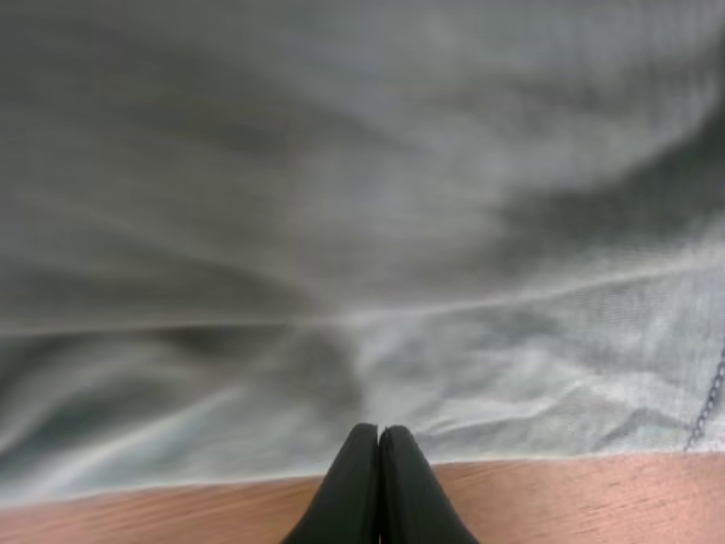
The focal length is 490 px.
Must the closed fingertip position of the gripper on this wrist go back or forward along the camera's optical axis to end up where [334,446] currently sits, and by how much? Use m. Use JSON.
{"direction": "forward", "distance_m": 0.024}

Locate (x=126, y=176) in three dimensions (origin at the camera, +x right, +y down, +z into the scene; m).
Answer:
(-0.041, -0.017, 0.087)

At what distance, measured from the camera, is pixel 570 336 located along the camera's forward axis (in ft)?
0.360

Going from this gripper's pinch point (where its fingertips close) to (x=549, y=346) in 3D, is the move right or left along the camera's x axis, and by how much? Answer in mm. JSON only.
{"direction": "right", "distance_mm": 40}

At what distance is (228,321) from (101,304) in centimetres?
2.4

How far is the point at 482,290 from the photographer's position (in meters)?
0.103

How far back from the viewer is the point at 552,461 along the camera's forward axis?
12.9cm

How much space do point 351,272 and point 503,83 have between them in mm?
45

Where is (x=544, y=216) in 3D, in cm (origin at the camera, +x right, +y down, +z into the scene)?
(3.7, -1.1, 9.7)

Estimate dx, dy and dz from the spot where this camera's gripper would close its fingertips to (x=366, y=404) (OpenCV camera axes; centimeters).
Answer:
(-0.2, -0.4, 1.9)

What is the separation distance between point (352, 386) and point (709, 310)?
84mm

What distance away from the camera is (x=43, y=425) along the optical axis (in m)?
0.108

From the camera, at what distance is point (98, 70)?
0.258 ft

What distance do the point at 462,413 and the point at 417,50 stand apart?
8.1 centimetres

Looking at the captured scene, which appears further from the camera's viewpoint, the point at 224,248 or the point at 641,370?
the point at 641,370

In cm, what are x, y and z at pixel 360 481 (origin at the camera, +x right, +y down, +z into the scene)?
(0.0, 3.0, 6.9)

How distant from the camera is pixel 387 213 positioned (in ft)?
0.311

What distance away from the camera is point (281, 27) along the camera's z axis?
78mm

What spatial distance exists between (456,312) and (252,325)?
0.043m

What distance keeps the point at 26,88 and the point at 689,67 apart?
11.3cm

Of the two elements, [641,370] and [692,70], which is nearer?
[692,70]

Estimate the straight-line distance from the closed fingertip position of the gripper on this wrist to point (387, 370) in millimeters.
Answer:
20

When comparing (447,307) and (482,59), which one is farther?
(447,307)

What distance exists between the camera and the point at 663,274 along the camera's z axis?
104mm

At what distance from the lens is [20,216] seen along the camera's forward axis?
8.8 centimetres
